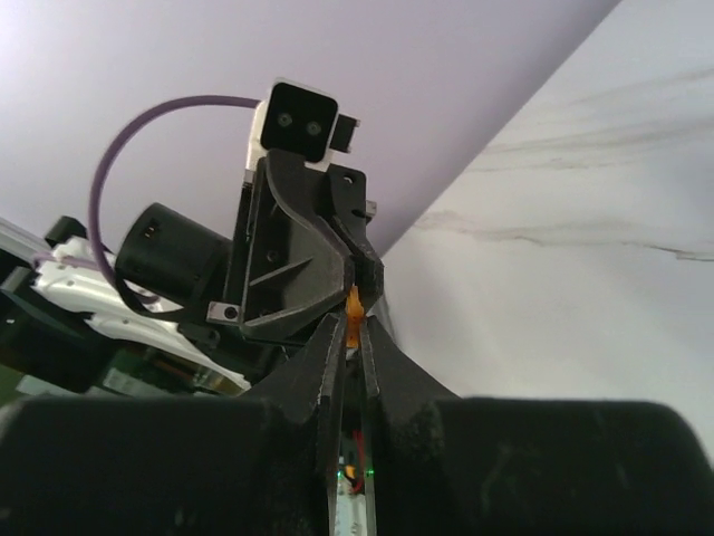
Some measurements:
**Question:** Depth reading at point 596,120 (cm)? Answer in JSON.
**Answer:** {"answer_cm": 49.1}

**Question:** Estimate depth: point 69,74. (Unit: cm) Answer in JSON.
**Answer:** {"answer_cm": 60.5}

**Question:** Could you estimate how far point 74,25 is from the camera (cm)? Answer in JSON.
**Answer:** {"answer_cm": 57.2}

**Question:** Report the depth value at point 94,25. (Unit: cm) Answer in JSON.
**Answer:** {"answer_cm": 57.3}

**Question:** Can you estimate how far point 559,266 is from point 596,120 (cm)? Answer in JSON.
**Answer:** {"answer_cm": 19.6}

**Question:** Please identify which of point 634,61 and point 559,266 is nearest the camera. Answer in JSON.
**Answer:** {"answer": "point 559,266"}

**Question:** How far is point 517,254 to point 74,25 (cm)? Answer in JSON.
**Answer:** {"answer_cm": 63.5}

